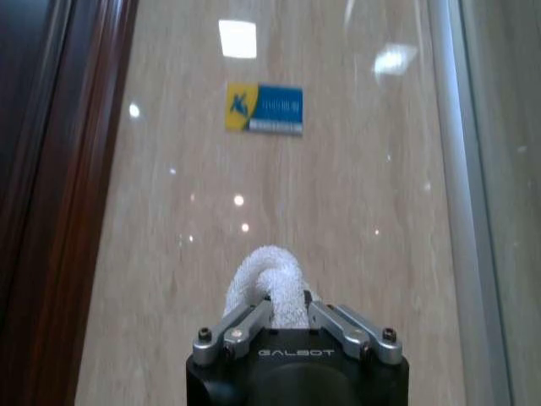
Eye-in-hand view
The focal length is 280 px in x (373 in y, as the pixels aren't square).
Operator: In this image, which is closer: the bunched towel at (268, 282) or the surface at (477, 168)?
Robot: The bunched towel at (268, 282)
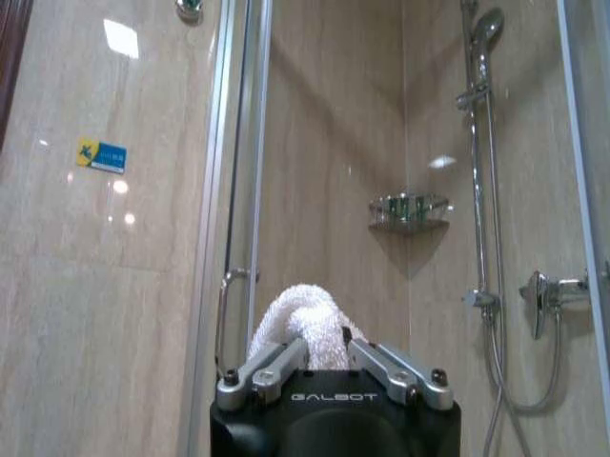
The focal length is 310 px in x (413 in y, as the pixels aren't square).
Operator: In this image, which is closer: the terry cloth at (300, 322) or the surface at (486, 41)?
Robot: The terry cloth at (300, 322)
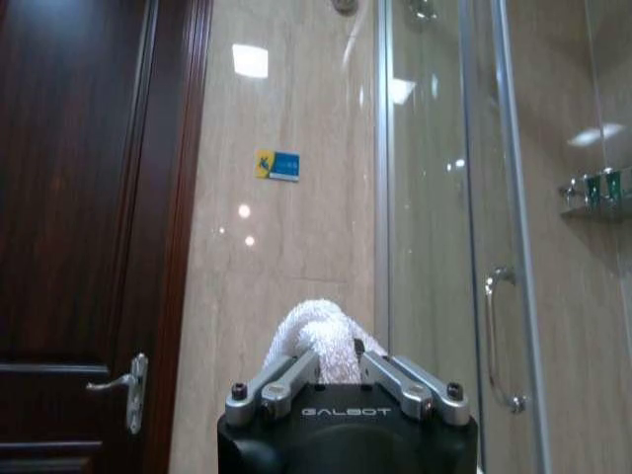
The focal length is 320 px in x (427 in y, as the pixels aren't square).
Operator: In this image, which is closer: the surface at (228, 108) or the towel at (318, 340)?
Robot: The towel at (318, 340)
